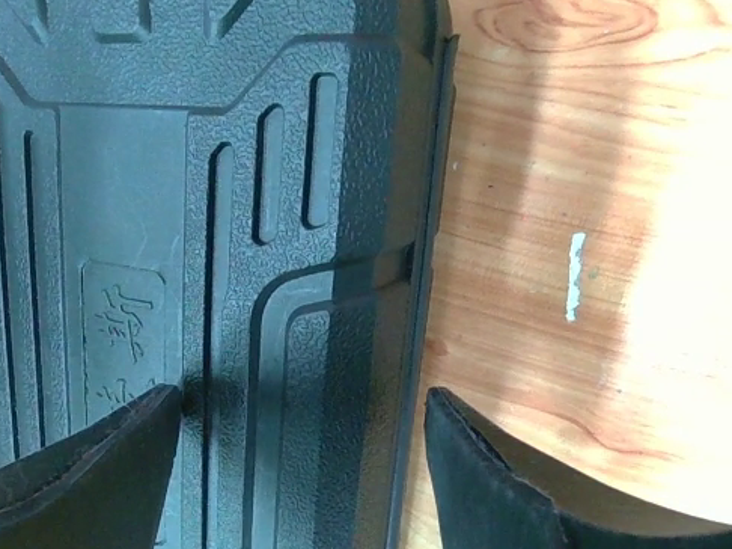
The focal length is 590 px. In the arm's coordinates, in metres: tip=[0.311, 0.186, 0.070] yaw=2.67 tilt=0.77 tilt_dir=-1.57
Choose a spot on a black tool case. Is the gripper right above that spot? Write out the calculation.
Black tool case: at (198, 154)
Spot straight below the gripper: (300, 401)
Gap right in the image ≈ -0.019 m
Gap up in the image ≈ 0.060 m
Image right, in the arm's axes = (cos(yaw), sin(yaw)) = (cos(2.67), sin(2.67)) = (-0.891, 0.454)
Image up, in the arm's axes = (-sin(yaw), cos(yaw)) = (-0.454, -0.891)
Move = gap right × image right + gap up × image up = -0.019 × (-0.891, 0.454) + 0.060 × (-0.454, -0.891) = (-0.010, -0.062) m
Target = tip + move = (0.311, 0.186) + (-0.010, -0.062) = (0.301, 0.124) m
Length of the move = √((-0.010)² + (-0.062)²) = 0.063 m
Lined up (within 0.02 m)? 0.063 ≥ 0.02, so no
